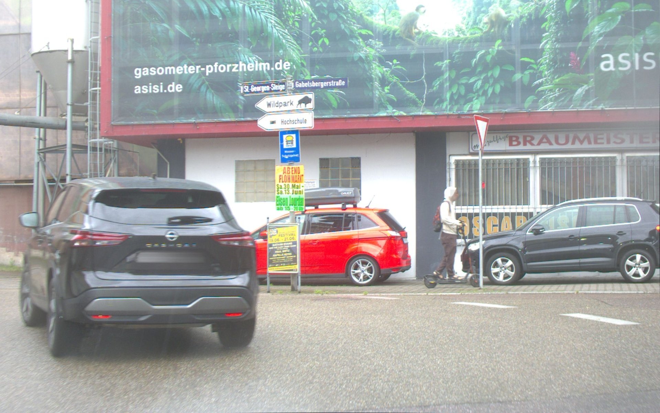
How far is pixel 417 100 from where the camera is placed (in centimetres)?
2545

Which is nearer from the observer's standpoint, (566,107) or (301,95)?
(301,95)

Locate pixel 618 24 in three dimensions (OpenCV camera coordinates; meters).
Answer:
(6.05, -3.67, 24.54)

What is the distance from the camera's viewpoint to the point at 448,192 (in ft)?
73.6

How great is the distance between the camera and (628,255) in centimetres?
2285

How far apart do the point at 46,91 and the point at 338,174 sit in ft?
45.4

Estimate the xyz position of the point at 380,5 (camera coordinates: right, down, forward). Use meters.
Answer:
(1.14, -4.27, 25.71)

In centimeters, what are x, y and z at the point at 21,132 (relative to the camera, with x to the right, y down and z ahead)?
(-963, -217, 3707)

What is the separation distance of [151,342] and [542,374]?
318 cm

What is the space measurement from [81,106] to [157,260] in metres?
24.3

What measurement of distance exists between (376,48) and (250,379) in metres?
17.0

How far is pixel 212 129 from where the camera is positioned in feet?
87.2

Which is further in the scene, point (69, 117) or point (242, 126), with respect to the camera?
point (69, 117)

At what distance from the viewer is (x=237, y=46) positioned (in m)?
26.5

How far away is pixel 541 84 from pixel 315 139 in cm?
540

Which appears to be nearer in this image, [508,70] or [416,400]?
[416,400]

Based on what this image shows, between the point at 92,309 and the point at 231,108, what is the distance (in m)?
17.1

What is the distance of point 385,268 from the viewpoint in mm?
24443

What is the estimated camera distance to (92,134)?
36.5 metres

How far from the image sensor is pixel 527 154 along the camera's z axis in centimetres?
2600

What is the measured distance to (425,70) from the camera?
25.4 m

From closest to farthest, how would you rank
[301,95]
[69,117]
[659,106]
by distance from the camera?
[301,95] → [659,106] → [69,117]

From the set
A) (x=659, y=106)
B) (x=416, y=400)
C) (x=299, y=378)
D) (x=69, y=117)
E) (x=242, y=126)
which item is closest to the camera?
(x=416, y=400)
